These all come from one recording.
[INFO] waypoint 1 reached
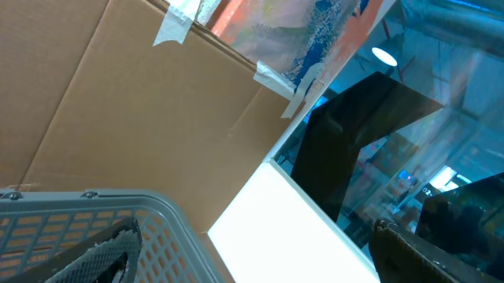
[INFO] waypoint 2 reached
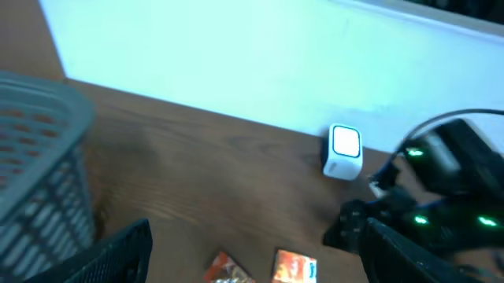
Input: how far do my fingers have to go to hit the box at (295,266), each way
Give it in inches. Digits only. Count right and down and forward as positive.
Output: +2.8, +12.4, +9.0
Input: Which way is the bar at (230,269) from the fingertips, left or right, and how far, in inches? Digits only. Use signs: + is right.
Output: -1.5
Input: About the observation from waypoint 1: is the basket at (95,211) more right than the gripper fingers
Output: No.
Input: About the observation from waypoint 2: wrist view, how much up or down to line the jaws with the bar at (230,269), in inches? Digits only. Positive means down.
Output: +11.7
